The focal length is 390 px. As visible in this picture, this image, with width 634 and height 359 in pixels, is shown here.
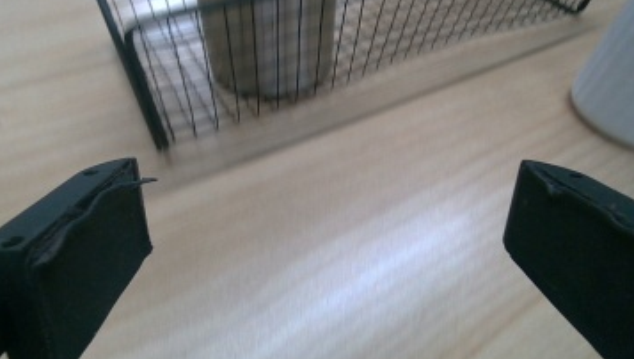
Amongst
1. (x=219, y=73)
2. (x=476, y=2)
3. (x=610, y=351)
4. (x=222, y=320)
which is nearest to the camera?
(x=610, y=351)

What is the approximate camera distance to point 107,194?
0.076 metres

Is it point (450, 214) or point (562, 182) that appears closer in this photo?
point (562, 182)

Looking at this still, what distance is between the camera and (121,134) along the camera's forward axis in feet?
0.749

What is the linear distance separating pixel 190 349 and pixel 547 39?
1.107 ft

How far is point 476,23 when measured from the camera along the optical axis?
323 millimetres

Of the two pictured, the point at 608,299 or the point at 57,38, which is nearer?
the point at 608,299

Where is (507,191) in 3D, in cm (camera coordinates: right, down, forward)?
(10.5, 0.6, 21.7)

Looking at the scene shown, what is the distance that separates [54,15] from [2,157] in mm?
159

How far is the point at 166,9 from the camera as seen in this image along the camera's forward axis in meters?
0.315

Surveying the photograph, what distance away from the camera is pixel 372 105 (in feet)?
0.835

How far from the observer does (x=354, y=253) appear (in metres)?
0.188

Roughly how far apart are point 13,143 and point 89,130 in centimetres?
4.3

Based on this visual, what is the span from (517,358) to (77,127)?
0.264m

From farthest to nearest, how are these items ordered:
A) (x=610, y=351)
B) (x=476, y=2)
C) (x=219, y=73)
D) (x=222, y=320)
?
(x=476, y=2) → (x=219, y=73) → (x=222, y=320) → (x=610, y=351)

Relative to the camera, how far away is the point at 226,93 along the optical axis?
254mm

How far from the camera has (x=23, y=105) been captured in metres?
0.240

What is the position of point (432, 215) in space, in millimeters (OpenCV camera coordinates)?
(60, 19, 204)

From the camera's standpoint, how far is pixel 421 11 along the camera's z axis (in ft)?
1.084

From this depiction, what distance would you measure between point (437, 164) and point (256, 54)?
0.123 metres

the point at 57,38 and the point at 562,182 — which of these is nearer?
the point at 562,182

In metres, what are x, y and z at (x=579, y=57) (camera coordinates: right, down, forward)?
(0.201, -0.093, 0.301)

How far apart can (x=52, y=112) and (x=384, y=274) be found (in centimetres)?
22.5
